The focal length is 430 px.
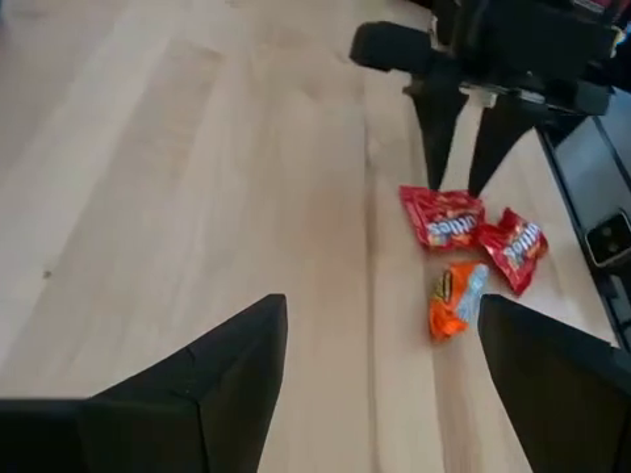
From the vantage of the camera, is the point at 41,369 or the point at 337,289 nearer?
the point at 41,369

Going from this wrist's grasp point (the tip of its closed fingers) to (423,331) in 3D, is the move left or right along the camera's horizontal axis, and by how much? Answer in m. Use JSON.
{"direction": "right", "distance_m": 0.058}

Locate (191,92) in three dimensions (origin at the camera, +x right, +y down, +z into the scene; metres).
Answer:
(-0.101, -0.118, 0.359)

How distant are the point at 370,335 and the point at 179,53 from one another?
29.5cm

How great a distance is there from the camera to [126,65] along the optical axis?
35.5 cm

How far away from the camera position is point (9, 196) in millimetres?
261

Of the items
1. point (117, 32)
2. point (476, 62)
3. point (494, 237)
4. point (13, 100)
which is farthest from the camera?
point (117, 32)

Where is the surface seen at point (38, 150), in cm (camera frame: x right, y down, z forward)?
(-17.7, -5.5, 28.5)

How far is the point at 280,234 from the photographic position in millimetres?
303

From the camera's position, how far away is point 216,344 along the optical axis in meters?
0.077

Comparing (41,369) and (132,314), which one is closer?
(41,369)

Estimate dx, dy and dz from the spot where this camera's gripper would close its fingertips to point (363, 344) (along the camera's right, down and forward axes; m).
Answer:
(0.013, 0.049, 0.163)

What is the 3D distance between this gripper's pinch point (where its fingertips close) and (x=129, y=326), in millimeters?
178

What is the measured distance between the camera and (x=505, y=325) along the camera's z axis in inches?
3.45

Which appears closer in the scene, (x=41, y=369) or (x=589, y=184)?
(x=41, y=369)

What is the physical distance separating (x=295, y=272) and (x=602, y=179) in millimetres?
2566

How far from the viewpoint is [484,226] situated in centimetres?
35.6

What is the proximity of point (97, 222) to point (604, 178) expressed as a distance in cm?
266.6

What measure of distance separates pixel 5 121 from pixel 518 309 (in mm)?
328

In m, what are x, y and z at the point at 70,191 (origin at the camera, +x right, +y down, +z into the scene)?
(-0.151, -0.028, 0.274)

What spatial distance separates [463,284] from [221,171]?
194 millimetres

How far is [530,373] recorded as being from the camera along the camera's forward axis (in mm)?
79

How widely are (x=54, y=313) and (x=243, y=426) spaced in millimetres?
192

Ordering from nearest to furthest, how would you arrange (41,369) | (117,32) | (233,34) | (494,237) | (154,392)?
(154,392), (41,369), (494,237), (117,32), (233,34)

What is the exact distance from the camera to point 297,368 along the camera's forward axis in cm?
25.0

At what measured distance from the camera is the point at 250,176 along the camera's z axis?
32.6 centimetres

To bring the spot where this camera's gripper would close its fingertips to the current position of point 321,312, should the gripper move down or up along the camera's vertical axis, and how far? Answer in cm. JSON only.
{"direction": "down", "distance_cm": 2.9}
